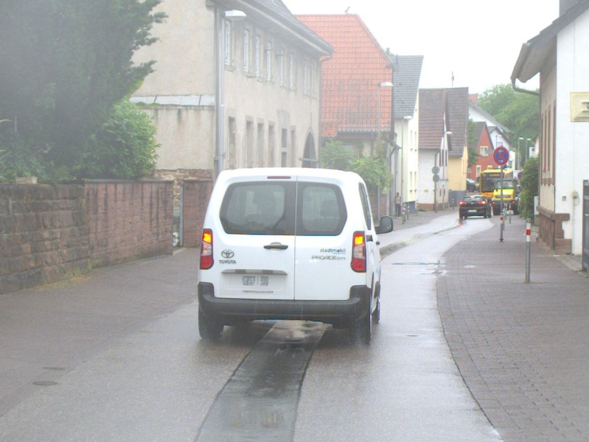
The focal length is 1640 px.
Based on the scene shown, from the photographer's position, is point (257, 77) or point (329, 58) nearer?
point (257, 77)

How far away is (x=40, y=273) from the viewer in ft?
74.6

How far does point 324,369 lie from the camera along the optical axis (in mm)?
16048

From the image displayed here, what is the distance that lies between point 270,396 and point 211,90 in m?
30.1

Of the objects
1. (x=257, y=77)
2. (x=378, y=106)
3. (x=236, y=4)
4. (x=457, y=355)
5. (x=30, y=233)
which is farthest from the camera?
(x=378, y=106)

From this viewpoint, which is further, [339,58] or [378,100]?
[378,100]

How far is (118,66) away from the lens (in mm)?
25236

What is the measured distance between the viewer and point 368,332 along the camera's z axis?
16126 millimetres

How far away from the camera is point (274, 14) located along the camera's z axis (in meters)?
50.9

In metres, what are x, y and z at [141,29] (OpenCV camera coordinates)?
(-2.38, -2.95, 25.46)

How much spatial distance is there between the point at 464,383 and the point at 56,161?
12.7 m

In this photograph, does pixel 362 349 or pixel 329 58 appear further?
pixel 329 58

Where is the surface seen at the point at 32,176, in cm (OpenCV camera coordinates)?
(-392, -66, 2452)

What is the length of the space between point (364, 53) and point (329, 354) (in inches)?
2516

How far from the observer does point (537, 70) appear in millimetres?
46710

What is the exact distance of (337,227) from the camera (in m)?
16.1

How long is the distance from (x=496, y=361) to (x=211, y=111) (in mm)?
30714

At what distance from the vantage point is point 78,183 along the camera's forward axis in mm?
26509

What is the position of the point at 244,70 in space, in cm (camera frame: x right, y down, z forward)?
(-147, -435, 4790)

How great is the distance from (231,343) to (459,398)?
4.36 metres

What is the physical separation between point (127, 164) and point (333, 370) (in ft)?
54.7

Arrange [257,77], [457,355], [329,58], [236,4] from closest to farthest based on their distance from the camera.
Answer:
[457,355] → [236,4] → [257,77] → [329,58]

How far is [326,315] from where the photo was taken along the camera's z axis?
16.0 m
